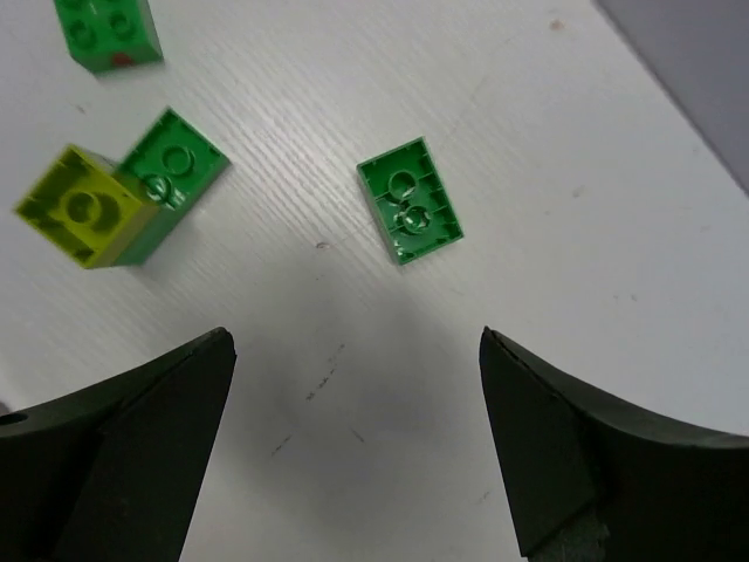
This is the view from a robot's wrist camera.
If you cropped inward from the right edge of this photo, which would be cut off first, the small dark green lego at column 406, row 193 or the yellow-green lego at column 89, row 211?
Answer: The small dark green lego
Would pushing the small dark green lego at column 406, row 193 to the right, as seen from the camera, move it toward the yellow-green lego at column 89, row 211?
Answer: No
